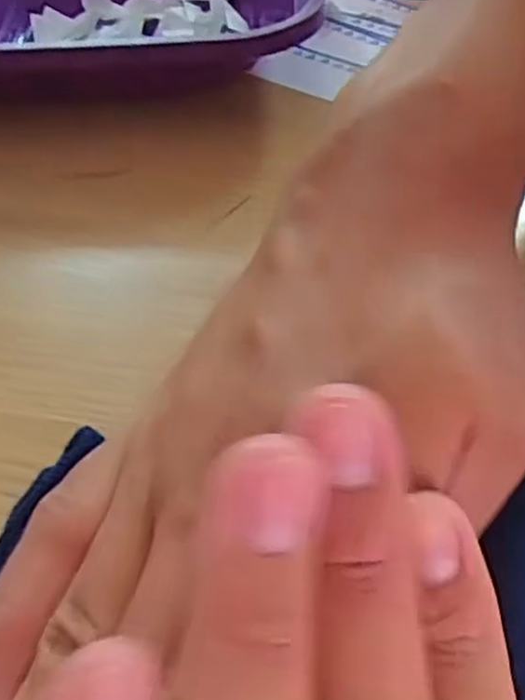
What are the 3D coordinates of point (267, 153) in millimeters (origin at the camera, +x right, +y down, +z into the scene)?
(2, -79, 286)

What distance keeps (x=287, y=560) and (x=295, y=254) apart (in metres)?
0.08

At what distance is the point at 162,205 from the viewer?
0.27 meters

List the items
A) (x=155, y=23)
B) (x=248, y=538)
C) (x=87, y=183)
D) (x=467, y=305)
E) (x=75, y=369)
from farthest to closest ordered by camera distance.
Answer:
(x=155, y=23), (x=87, y=183), (x=75, y=369), (x=467, y=305), (x=248, y=538)

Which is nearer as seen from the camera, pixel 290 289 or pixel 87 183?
pixel 290 289

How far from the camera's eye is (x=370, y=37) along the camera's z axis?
0.35m

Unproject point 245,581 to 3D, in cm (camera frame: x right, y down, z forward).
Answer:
(-0.2, 2.9, 9.3)

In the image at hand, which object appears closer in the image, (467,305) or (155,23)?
(467,305)

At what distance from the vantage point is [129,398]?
203 mm

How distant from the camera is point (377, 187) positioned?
156 millimetres

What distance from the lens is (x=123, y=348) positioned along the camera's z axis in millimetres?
217

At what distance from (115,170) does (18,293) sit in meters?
0.07

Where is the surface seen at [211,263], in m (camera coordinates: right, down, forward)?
(-0.017, -0.029, 0.240)

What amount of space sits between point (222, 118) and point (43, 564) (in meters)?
0.21

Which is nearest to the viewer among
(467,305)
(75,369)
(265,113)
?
(467,305)

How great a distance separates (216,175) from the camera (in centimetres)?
27.6

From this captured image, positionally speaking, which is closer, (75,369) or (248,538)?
(248,538)

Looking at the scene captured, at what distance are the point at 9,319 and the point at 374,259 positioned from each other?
0.13 m

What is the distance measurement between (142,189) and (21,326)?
0.08 m

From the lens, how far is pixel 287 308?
0.476 ft

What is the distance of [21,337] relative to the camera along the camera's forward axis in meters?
0.22

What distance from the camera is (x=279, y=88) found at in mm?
321

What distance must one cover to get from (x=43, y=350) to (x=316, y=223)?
100mm
